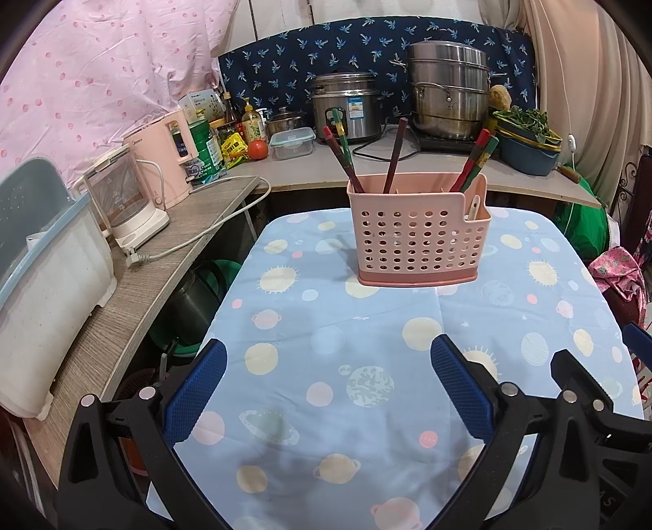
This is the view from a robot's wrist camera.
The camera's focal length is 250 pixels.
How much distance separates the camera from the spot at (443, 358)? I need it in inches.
3.5 inches.
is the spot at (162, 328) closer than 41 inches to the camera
Yep.
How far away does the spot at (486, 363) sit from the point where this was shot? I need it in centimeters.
23.3 centimeters.
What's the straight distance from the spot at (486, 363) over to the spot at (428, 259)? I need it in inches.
6.2 inches.
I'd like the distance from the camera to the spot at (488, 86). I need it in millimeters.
507 millimeters.
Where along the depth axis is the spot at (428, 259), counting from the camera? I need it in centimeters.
31.5 centimeters.
